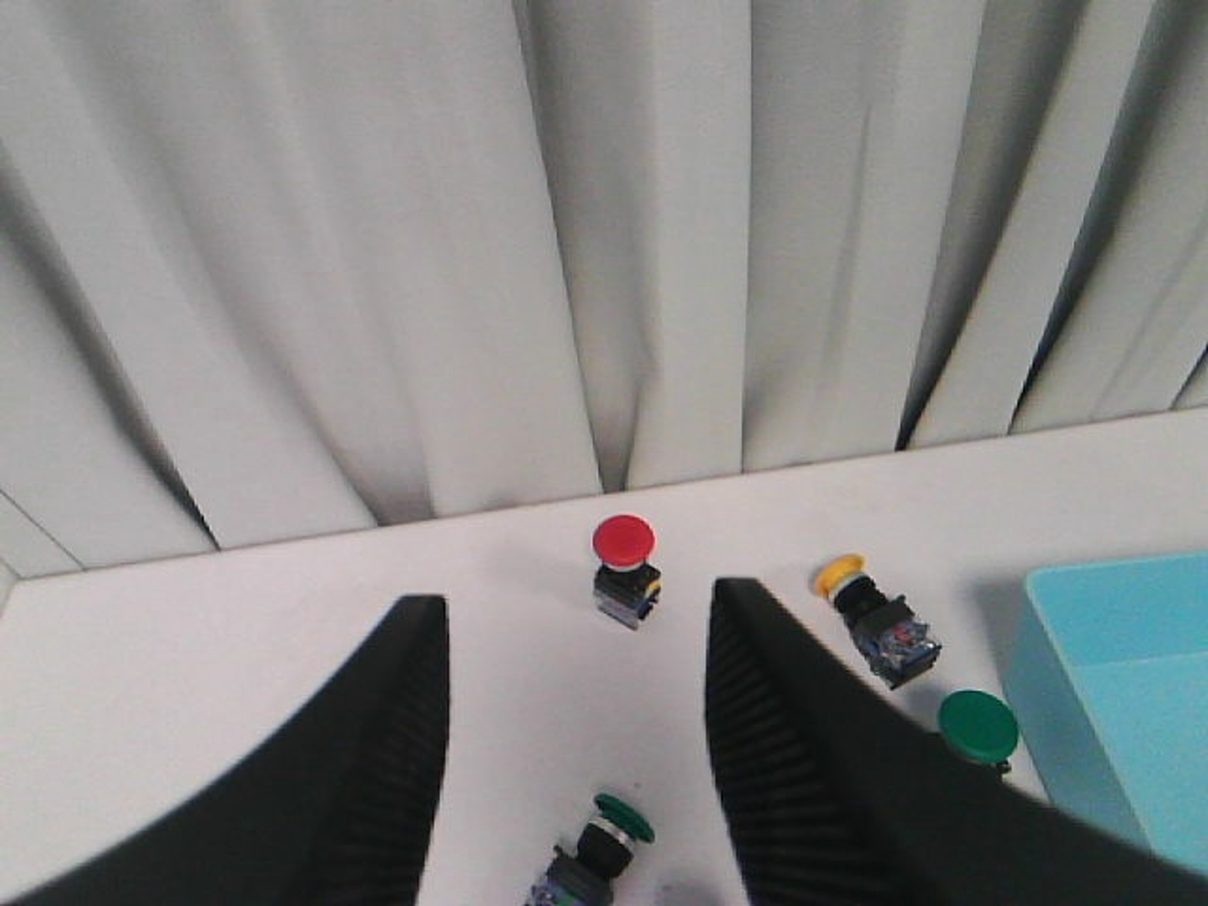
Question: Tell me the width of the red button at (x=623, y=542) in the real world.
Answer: 3.7 cm

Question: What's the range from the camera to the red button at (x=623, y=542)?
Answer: 56.6 cm

